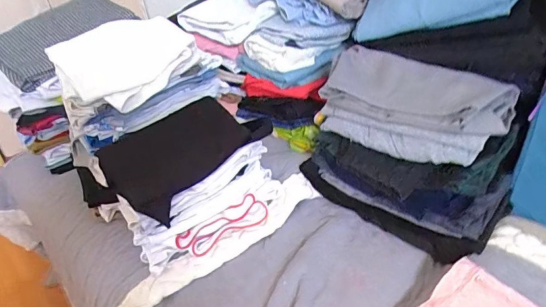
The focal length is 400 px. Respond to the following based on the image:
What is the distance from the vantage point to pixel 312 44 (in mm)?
723

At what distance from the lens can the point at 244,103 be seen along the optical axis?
0.810 metres

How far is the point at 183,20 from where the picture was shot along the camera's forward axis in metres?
0.919

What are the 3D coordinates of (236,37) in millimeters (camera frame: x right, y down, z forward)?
(-77, -247, 842)

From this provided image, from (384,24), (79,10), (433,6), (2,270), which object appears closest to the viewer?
(433,6)

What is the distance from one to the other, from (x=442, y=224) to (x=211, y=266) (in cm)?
31.5

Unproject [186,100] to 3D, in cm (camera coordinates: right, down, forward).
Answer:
(-15.5, -9.5, 71.3)

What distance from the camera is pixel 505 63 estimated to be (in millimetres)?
541

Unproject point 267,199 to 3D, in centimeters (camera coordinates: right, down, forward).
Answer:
(-0.8, 7.1, 61.9)

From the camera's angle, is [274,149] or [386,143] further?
[274,149]

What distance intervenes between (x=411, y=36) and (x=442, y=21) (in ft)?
0.151

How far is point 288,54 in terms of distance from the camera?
0.725m

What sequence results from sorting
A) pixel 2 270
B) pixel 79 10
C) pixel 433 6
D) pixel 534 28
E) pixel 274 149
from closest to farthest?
1. pixel 534 28
2. pixel 433 6
3. pixel 274 149
4. pixel 79 10
5. pixel 2 270

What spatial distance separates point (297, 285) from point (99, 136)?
40.5 cm

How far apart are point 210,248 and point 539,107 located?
1.592 feet

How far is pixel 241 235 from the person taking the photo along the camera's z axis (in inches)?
23.06

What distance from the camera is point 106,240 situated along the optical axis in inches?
24.89

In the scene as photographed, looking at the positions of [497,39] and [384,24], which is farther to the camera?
[384,24]

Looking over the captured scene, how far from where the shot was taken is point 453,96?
1.575 ft

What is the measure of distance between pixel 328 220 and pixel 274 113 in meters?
0.263

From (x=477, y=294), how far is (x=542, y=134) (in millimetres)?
246

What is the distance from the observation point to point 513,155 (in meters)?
0.564
